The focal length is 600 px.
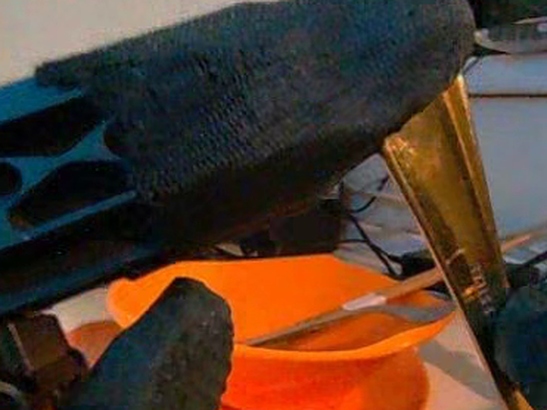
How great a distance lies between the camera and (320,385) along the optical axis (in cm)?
29.8

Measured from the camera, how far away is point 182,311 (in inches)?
3.58

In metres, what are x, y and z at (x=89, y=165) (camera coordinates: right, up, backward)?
(-0.024, 0.005, -0.083)

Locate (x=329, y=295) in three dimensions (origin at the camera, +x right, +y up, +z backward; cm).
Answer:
(4.1, -6.6, -42.6)

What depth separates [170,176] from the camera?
0.082 meters

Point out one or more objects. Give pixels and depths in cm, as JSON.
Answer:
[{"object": "thin flat gold utensil", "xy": [459, 220], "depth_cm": 10.5}]

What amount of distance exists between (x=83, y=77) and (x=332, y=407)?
0.280m

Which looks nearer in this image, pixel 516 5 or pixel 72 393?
pixel 72 393

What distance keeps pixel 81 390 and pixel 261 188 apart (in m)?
0.037

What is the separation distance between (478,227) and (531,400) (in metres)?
0.032

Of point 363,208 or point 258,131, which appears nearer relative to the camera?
point 258,131

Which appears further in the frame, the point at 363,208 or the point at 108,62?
the point at 363,208

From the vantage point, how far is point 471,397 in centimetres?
36.0

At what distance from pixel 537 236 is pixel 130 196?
53.3 cm

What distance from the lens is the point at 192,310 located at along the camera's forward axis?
0.305 feet

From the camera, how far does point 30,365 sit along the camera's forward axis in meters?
0.089

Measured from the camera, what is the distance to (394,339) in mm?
290

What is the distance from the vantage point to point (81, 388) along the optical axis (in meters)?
0.074
